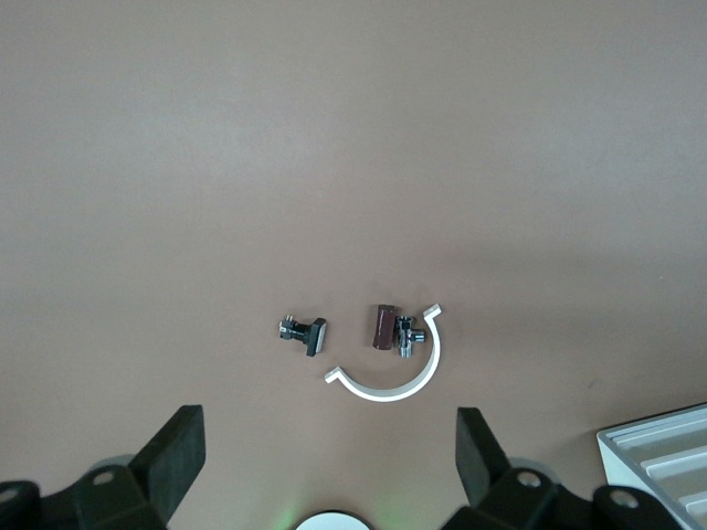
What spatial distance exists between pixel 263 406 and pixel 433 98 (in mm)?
516

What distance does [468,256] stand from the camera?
61.3 centimetres

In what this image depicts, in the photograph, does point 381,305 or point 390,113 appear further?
point 381,305

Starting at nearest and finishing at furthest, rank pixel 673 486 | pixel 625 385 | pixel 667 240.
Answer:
1. pixel 673 486
2. pixel 667 240
3. pixel 625 385

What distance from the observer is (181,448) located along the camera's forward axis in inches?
5.21

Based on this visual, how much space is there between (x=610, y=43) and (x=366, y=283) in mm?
454

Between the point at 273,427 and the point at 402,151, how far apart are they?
461mm

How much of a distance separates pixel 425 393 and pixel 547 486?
1.878ft

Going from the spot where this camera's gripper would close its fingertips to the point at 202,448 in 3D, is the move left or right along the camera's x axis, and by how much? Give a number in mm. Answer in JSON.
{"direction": "left", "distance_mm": 46}

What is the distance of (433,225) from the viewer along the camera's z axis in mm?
606

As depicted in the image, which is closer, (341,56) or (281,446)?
(341,56)

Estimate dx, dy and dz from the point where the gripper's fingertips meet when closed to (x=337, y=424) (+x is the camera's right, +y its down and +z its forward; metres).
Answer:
(-0.020, 0.179, 0.502)

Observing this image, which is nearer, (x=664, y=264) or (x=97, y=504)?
(x=97, y=504)

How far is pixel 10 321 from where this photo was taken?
644 millimetres

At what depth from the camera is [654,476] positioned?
0.558m

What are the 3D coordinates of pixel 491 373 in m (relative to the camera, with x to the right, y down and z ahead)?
(0.203, 0.157, 0.646)

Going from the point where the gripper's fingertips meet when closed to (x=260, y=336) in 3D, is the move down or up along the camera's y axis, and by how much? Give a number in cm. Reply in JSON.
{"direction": "down", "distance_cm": 3.7}

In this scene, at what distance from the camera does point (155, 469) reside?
0.380 ft

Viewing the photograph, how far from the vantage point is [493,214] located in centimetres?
60.1

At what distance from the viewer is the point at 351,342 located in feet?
2.104

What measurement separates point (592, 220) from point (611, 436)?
12.93 inches

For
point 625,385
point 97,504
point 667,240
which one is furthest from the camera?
point 625,385

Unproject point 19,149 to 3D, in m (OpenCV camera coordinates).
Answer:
(-0.474, -0.169, 0.596)

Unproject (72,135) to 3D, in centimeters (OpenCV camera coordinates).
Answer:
(-39.7, -18.8, 59.1)

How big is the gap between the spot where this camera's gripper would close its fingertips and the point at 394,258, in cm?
46.3

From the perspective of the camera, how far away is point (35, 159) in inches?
23.56

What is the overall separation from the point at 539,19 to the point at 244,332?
1.940 feet
